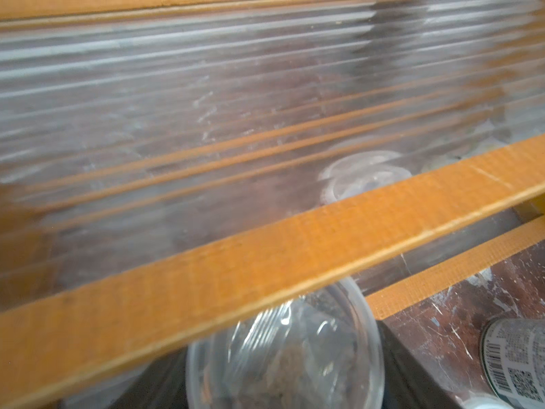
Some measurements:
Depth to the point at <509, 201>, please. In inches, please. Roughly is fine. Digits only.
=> 3
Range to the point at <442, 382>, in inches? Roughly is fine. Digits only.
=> 8
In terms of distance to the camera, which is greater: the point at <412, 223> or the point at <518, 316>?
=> point at <518, 316>
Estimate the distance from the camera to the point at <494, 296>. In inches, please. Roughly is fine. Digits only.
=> 9
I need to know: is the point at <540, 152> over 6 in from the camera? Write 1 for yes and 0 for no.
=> 0
